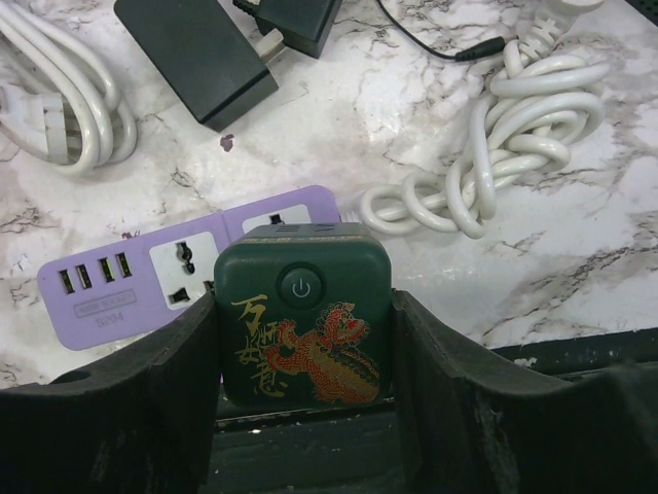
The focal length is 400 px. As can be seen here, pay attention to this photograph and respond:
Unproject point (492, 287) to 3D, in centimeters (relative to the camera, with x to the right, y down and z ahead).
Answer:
(9.5, 2.2, 23.8)

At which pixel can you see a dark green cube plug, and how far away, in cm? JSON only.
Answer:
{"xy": [303, 334], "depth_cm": 12.5}

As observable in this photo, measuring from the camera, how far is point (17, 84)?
194 mm

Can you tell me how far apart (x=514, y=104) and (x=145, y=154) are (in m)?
0.199

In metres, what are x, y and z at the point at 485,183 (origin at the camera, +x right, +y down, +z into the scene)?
(0.074, -0.032, 0.193)

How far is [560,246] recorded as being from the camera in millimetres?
235

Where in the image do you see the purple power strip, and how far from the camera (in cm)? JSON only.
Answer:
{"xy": [113, 283], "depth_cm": 20.6}

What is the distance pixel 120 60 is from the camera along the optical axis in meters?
0.222

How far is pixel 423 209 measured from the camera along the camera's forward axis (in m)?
0.207

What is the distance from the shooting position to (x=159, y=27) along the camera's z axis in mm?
191

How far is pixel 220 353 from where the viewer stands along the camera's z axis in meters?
0.130

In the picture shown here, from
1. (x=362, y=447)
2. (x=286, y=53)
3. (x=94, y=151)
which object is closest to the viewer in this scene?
(x=94, y=151)

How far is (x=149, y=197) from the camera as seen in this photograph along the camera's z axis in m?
0.231

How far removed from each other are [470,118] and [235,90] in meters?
0.120

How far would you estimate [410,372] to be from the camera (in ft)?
0.357

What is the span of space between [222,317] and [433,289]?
0.146 m

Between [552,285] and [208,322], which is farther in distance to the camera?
[552,285]

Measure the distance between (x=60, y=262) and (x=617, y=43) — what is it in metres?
0.324

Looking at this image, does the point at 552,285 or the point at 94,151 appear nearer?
the point at 94,151
